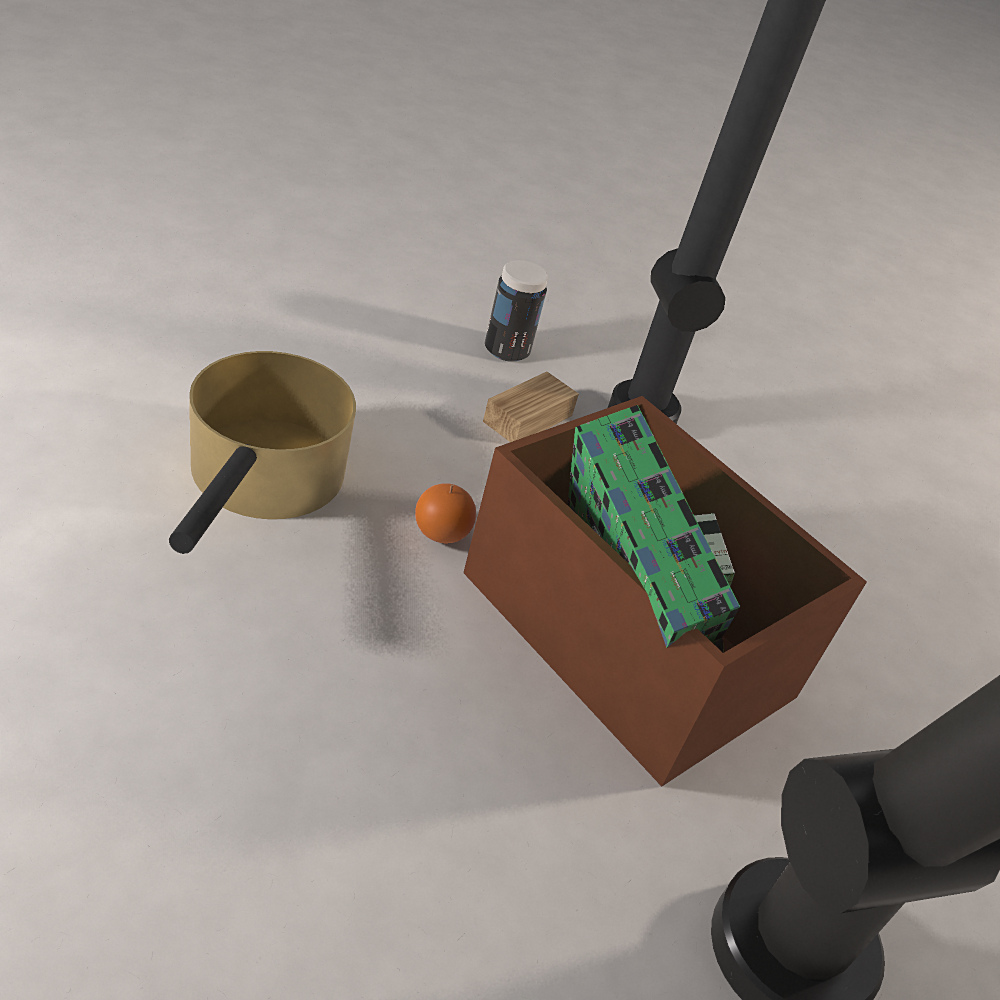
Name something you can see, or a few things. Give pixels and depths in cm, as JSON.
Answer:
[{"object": "block", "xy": [530, 407], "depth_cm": 131.4}, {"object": "pot", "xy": [269, 419], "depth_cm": 124.8}]

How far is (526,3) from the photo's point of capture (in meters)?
2.59

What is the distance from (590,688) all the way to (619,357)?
616 mm

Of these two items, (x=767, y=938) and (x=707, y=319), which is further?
(x=707, y=319)

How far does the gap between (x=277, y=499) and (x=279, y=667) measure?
19.8 cm

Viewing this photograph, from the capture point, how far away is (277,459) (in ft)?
3.54

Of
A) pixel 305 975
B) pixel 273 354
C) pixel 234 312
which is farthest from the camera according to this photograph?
pixel 234 312

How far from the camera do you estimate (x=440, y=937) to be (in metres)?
0.84

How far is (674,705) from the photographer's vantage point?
3.063 feet

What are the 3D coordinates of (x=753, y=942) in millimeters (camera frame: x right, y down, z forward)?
(197, 344, 847)

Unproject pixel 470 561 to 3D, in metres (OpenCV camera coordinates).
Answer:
(-0.030, 0.063, 1.116)

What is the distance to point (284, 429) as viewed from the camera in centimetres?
124.1

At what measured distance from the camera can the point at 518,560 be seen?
1.05 metres

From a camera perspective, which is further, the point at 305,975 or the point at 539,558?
the point at 539,558

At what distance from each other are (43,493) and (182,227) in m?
0.57

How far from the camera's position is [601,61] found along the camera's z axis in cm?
238.9

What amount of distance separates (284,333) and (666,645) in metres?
0.71

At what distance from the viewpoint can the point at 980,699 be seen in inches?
25.01
